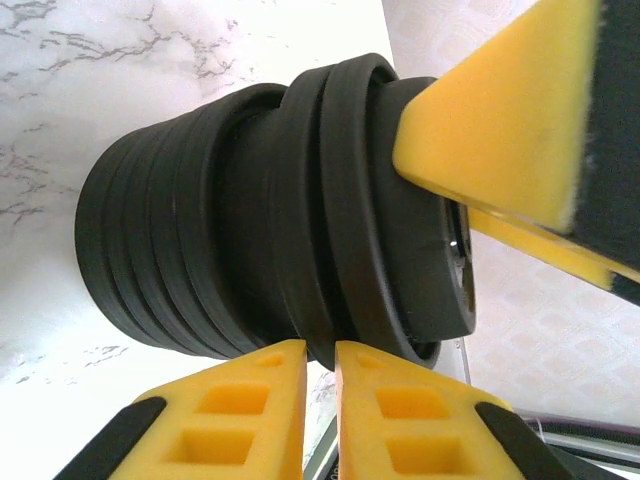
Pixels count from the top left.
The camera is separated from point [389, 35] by 16.4 inches.
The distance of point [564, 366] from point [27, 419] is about 22.3 inches.
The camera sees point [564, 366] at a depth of 19.6 inches.
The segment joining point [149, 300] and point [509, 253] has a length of 17.7 inches.
